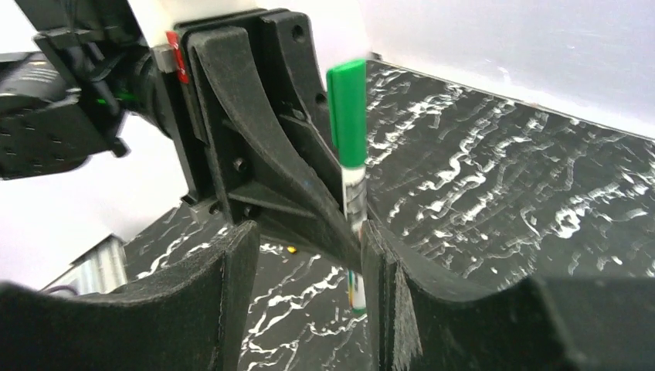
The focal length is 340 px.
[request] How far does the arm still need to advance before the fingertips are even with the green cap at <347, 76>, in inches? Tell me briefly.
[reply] 0.7in more.
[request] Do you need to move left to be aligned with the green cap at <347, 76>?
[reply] No.
